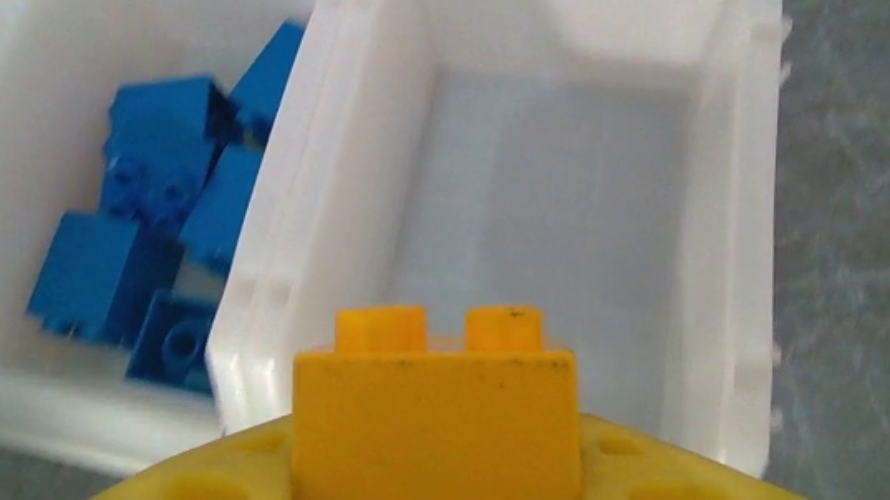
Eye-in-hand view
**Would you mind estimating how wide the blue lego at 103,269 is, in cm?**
about 3.8 centimetres

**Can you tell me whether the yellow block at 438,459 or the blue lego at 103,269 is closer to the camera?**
the yellow block

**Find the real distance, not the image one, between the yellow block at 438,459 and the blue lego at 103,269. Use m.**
about 0.194 metres

